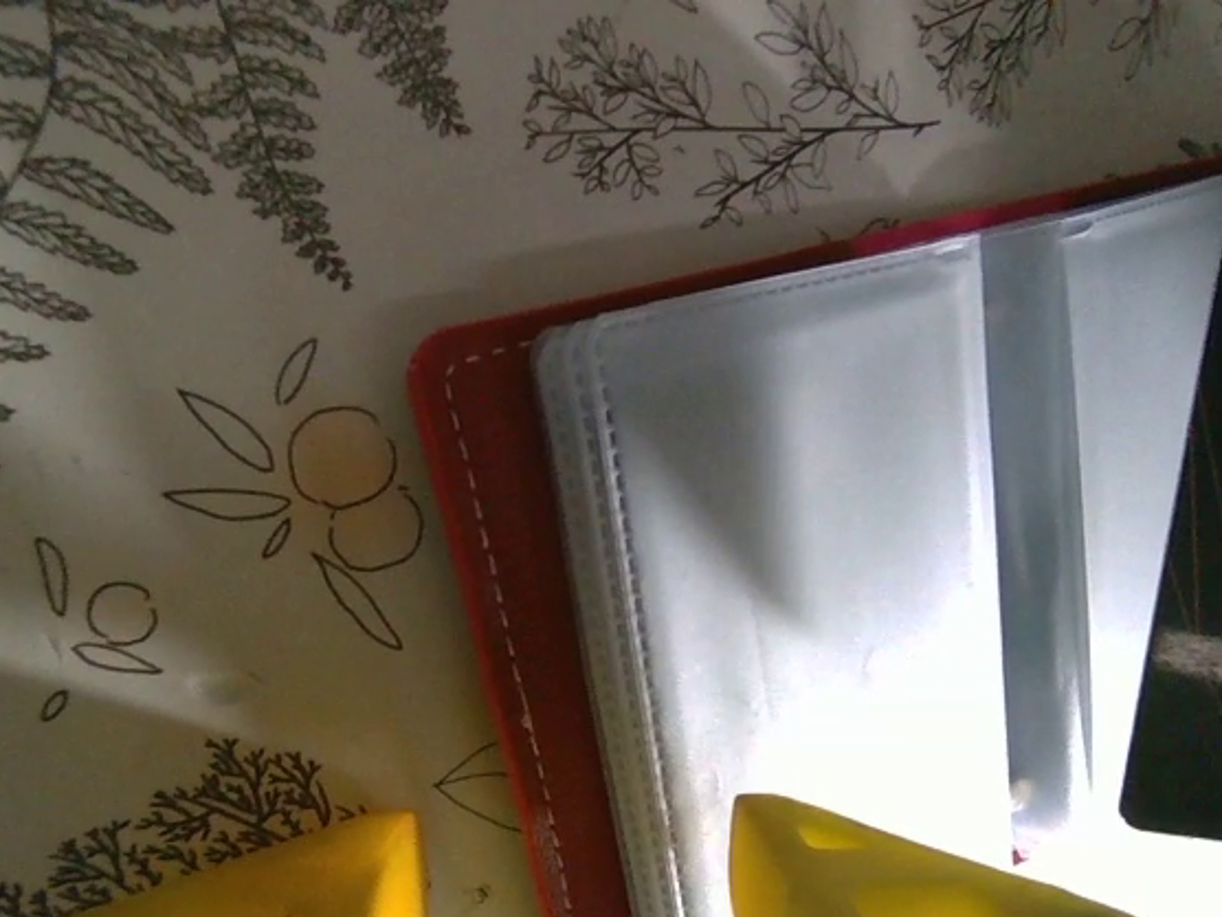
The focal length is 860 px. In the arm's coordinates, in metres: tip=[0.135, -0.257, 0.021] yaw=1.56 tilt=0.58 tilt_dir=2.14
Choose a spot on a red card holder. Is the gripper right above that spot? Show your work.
Red card holder: pixel (469, 379)
Spot straight below the gripper: (577, 842)
Gap right in the image ≈ -0.011 m
Gap up in the image ≈ 0.050 m
Image right, in the arm's axes = (cos(yaw), sin(yaw)) = (cos(1.56), sin(1.56)) = (0.011, 1.000)
Image up, in the arm's axes = (-sin(yaw), cos(yaw)) = (-1.000, 0.011)
Move = gap right × image right + gap up × image up = -0.011 × (0.011, 1.000) + 0.050 × (-1.000, 0.011) = (-0.050, -0.010) m
Goal = tip + move = (0.135, -0.257) + (-0.050, -0.010) = (0.085, -0.267) m
Length of the move = √((-0.050)² + (-0.010)²) = 0.051 m
Lined up (within 0.02 m)? 0.051 ≥ 0.02, so no
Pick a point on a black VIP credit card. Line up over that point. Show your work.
Black VIP credit card: pixel (1192, 770)
Spot straight below the gripper: (577, 842)
Gap right in the image ≈ 0.069 m
Gap up in the image ≈ 0.003 m
Image right, in the arm's axes = (cos(yaw), sin(yaw)) = (cos(1.56), sin(1.56)) = (0.011, 1.000)
Image up, in the arm's axes = (-sin(yaw), cos(yaw)) = (-1.000, 0.011)
Move = gap right × image right + gap up × image up = 0.069 × (0.011, 1.000) + 0.003 × (-1.000, 0.011) = (-0.002, 0.069) m
Goal = tip + move = (0.135, -0.257) + (-0.002, 0.069) = (0.133, -0.188) m
Length of the move = √((-0.002)² + 0.069²) = 0.069 m
Lined up to begin with (within 0.02 m)? 0.069 ≥ 0.02, so no
